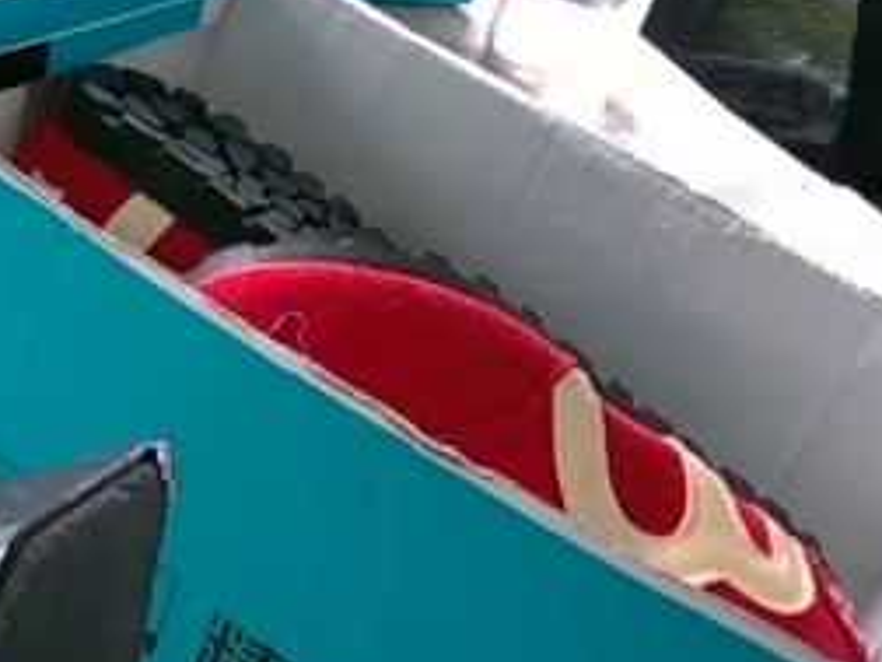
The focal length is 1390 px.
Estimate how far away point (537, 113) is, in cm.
30.7
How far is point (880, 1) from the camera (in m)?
0.979
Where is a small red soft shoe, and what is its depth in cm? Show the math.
Pixel: (456, 362)
Opposite edges: (259, 249), (842, 592)
Apparent span = √((842 - 259)² + (592 - 249)²) = 676 px
Real span ≈ 12.1 cm
Distance from the camera = focal length × real span / apparent span = 1390 × 12.1 / 676 = 24.9 cm
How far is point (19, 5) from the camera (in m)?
0.236
